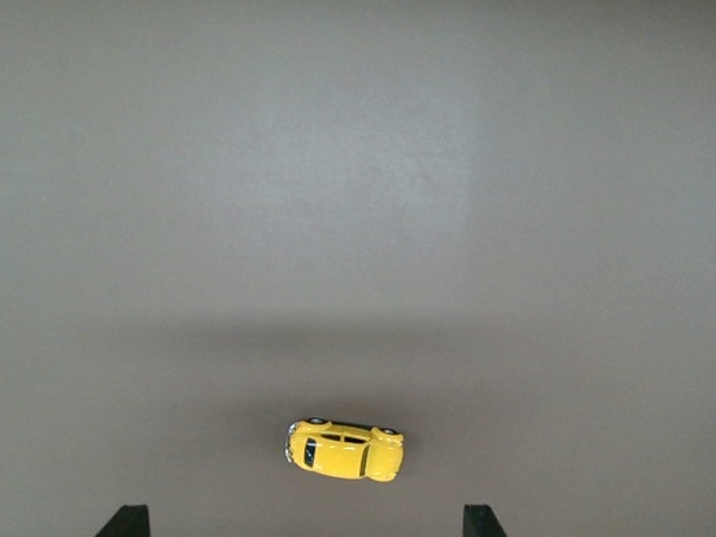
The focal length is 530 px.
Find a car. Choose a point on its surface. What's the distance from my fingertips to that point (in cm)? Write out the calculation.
Where the fingertips would meet: pixel (308, 516), depth ≈ 16.4 cm
Car: pixel (344, 451), depth ≈ 47.2 cm
Forward = object depth − fingertip depth = 47.2 − 16.4 = 30.8 cm
Right of the fingertips ≈ 1.3 cm
Down from the fingertips ≈ 5.8 cm
Straight-line distance = √(forward² + right² + down²) = √(30.8² + 1.3² + 5.8²) = 31.4 cm
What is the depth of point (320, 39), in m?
0.46
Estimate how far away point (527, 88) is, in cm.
46.3
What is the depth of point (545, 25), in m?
0.46
